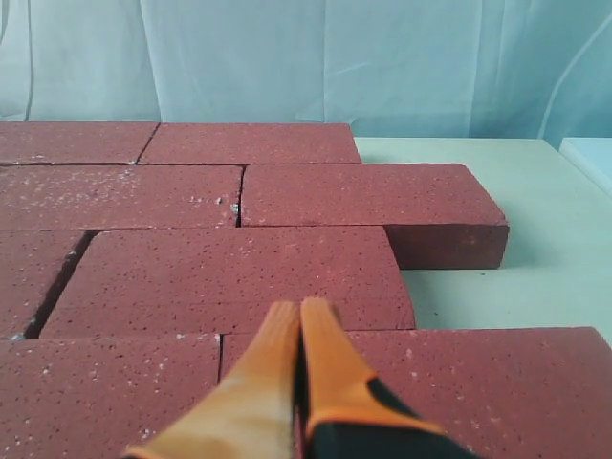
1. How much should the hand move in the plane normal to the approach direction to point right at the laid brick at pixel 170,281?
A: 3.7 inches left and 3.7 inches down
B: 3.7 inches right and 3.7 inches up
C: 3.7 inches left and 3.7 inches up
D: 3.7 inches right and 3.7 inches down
A
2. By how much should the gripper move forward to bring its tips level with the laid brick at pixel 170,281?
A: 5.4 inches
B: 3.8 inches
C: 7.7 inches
C
